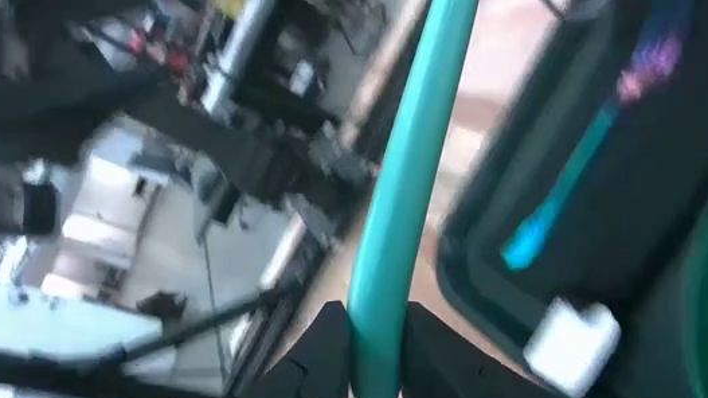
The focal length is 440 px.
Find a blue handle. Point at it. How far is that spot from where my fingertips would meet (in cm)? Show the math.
Where the fingertips would meet: pixel (373, 318), depth ≈ 10.9 cm
Blue handle: pixel (380, 279), depth ≈ 8.8 cm
Ahead = object depth − fingertip depth = 8.8 − 10.9 = -2.1 cm
Right of the fingertips ≈ 0.0 cm
Down from the fingertips ≈ -1.1 cm
Straight-line distance = √(ahead² + right² + down²) = √((-2.1)² + 0.0² + (-1.1)²) = 2.4 cm
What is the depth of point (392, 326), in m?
0.088
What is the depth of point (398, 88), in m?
0.557
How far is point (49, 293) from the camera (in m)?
3.512
